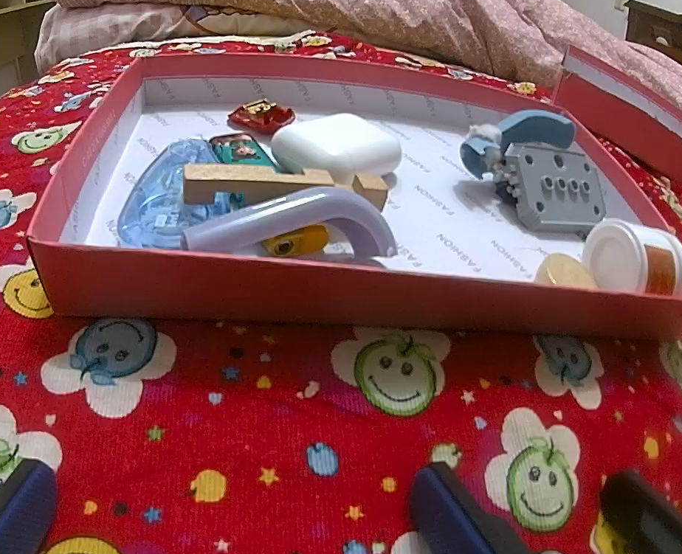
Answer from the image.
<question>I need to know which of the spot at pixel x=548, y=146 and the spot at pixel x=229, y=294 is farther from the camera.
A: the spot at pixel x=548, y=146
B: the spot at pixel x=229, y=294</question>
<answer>A</answer>
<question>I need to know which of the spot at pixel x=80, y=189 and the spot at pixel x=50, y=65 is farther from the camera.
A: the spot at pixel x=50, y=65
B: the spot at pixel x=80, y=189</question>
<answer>A</answer>
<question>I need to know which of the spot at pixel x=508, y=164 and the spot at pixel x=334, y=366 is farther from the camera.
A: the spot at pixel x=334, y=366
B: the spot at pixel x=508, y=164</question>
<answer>B</answer>
